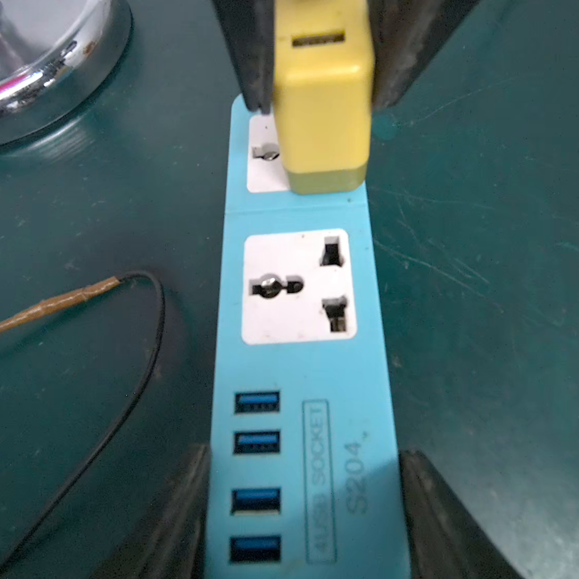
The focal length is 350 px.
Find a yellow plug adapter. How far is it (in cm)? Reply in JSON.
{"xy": [324, 54], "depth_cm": 7.6}
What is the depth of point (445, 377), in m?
0.118
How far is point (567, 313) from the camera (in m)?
0.122
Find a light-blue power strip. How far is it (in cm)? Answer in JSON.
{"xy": [307, 517], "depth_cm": 7.4}
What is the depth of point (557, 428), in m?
0.110
